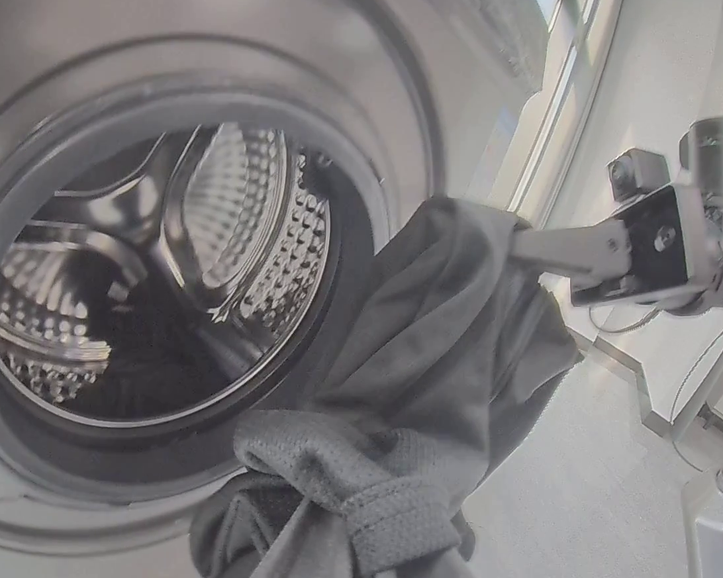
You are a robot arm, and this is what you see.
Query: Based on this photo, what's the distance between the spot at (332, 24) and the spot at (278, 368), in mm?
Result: approx. 329 millimetres
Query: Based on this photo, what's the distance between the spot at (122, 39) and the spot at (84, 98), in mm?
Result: approx. 27 millimetres
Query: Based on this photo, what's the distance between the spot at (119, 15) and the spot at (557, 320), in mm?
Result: approx. 236 millimetres
